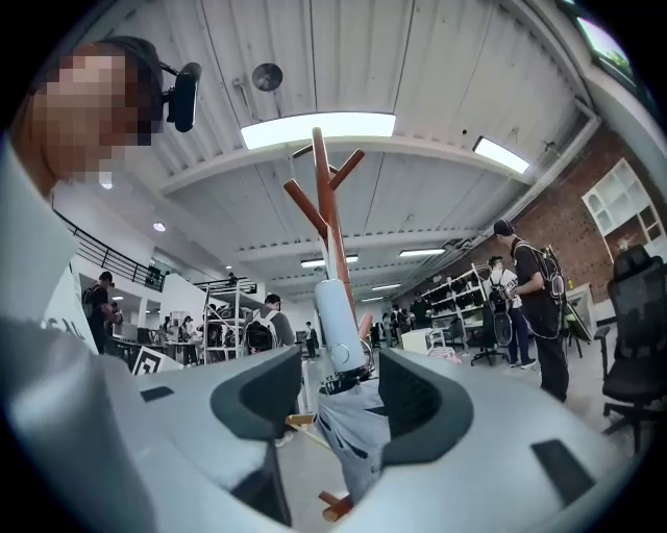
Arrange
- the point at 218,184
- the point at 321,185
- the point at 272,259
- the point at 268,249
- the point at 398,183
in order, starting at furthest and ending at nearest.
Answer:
the point at 272,259 > the point at 268,249 > the point at 398,183 > the point at 218,184 > the point at 321,185

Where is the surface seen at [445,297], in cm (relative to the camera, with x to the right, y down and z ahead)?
(329.0, 83.2, 422.3)

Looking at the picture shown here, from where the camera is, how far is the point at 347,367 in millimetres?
130

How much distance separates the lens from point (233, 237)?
2655 millimetres

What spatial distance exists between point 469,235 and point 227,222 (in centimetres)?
529.3

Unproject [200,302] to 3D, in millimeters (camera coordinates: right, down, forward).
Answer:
(-5568, 1327, 5180)

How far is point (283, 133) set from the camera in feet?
3.187

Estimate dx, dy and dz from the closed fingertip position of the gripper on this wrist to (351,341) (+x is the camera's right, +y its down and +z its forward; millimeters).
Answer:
(20, 15, 33)

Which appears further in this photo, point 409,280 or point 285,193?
point 409,280

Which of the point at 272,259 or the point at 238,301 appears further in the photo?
the point at 272,259

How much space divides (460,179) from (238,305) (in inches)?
155.93

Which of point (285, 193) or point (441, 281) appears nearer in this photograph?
point (285, 193)

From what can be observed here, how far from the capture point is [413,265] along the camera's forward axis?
14.706 ft

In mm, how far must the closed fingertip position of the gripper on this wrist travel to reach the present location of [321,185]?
278

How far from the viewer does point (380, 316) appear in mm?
4936

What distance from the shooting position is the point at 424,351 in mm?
1407

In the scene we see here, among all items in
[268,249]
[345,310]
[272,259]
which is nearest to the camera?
[345,310]

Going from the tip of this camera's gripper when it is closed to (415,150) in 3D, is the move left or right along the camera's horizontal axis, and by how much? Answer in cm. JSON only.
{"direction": "right", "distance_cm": 83.1}

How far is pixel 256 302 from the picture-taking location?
2792mm

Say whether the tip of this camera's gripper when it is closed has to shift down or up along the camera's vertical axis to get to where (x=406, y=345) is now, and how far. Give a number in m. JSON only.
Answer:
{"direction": "down", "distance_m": 0.786}

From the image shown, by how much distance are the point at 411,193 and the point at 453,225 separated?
72.14 inches

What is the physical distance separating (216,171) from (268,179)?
62.8 centimetres

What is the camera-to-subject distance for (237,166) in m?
1.259

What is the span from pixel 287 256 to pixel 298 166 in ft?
7.267

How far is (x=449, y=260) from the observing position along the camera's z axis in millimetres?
4301

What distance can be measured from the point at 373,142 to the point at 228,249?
305.7 centimetres

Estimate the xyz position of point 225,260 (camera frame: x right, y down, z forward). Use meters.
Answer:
(-2.306, -0.189, 2.860)
